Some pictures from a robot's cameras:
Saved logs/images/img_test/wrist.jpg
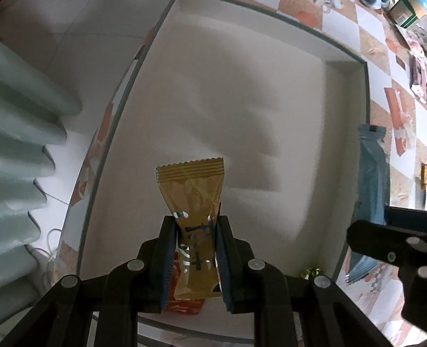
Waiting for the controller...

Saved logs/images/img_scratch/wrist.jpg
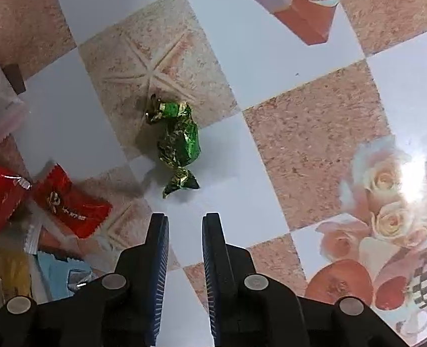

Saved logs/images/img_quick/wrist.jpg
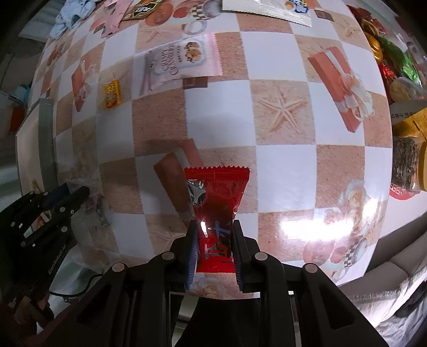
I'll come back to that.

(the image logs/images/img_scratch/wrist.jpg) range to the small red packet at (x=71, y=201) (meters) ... 0.160
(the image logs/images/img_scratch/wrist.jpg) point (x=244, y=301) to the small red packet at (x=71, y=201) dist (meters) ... 0.120
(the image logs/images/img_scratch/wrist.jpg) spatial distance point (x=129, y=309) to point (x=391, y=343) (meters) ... 0.069
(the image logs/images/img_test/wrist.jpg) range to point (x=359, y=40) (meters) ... 0.226
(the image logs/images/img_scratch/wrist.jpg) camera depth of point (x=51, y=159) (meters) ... 0.156
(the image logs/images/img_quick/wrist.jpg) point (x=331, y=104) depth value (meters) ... 0.112
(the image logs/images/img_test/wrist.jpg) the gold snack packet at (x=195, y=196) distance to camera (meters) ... 0.109
